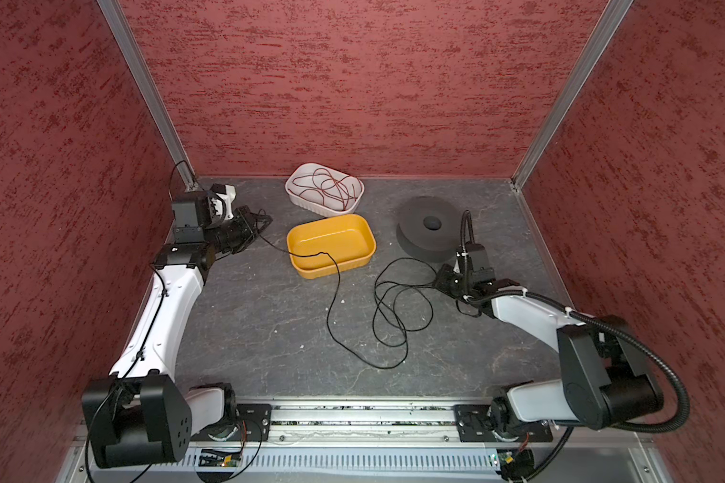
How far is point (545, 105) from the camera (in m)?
1.040
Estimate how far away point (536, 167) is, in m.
1.179
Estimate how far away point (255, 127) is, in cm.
110.6
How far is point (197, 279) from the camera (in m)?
0.551
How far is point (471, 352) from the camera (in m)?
0.864
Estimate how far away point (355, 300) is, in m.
0.950
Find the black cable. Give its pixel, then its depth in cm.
(366, 364), 83.7 cm
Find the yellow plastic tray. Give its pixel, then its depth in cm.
(349, 241), 106.8 cm
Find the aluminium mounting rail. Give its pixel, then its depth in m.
(305, 420), 0.772 m
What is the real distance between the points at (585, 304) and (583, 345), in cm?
60.7
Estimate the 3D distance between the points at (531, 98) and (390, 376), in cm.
87.7
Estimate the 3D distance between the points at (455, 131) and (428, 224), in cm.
32.2
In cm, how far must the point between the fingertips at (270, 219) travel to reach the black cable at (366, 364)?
42.0
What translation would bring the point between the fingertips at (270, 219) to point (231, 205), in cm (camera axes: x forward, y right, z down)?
-7.5, -6.6, -3.2
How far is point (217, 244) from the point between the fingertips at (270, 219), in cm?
16.1
